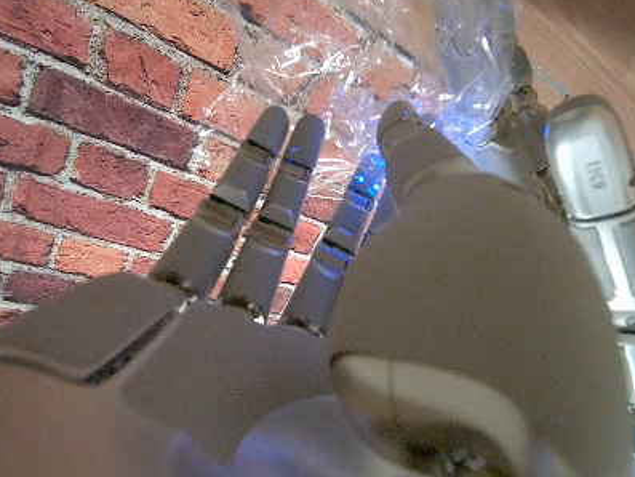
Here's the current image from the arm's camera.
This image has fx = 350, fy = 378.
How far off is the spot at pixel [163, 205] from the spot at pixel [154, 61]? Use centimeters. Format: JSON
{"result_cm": 18.0}

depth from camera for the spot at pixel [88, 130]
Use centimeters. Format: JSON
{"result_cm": 45.4}

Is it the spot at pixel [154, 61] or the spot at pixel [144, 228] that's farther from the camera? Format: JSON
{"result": "spot at pixel [144, 228]"}

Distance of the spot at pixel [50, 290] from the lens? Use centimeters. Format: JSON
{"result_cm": 54.8}

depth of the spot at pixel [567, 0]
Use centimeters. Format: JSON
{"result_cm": 17.7}

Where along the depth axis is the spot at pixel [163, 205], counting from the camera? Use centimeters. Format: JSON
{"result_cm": 52.9}

